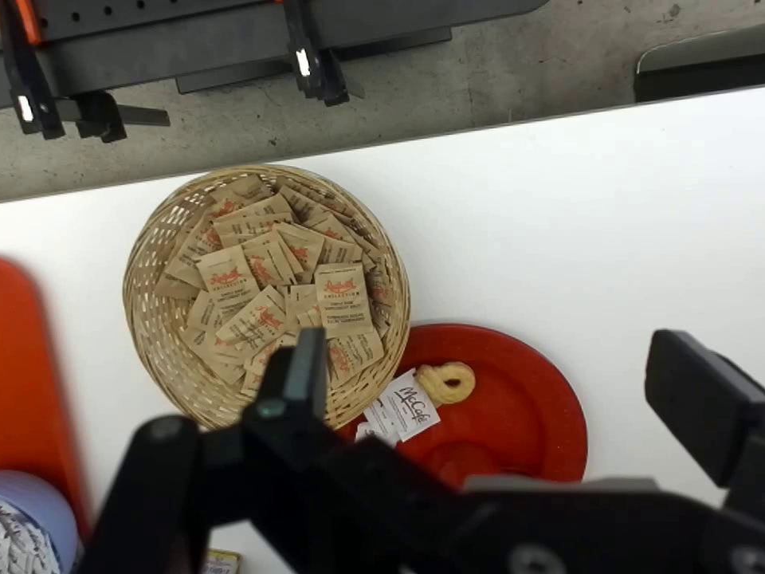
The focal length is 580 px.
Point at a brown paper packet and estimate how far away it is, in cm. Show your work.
Location: (339, 280)
Edge pixels: (336, 263), (349, 334)
Apparent size = √((349 - 336)² + (334 - 263)²) = 72 px
Actual size ≈ 6.3 cm
Depth = focal length · actual size / apparent size = 580 · 6.3 / 72 = 50.8 cm
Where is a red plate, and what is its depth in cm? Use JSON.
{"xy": [509, 431], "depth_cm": 56.9}
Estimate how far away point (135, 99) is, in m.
1.351
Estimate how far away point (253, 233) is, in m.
0.519
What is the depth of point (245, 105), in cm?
133.6
